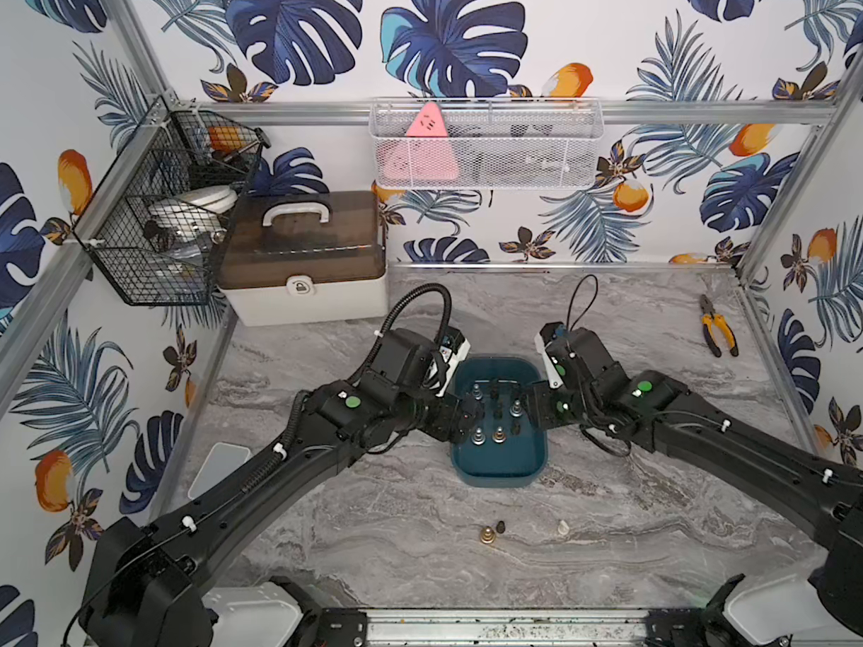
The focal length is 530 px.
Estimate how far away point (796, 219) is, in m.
1.113
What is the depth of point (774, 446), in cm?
50.2
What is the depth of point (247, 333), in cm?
113.0
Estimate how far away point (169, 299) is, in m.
0.797
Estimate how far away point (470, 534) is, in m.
0.862
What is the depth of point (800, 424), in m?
1.021
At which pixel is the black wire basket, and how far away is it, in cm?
(154, 225), 85.3 cm
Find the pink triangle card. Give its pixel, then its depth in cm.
(424, 153), 88.9 cm
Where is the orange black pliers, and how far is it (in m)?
(711, 321), 1.134 m
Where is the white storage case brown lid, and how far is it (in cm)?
(298, 257), 104.1 cm
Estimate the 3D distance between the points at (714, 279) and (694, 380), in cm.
30.4
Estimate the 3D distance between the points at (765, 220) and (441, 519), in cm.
93.0
